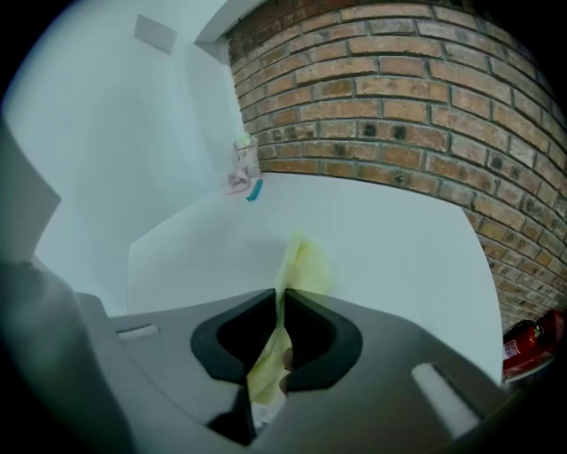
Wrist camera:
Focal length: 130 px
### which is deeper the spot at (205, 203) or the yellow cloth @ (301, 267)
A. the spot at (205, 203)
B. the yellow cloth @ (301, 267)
A

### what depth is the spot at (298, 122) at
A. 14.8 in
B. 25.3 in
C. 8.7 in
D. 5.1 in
A

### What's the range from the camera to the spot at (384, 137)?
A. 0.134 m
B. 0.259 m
B

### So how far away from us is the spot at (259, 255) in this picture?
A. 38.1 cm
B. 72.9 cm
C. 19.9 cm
C

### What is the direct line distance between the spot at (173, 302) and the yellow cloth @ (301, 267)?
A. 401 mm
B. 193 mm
B

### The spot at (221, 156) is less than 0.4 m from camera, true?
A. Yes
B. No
B

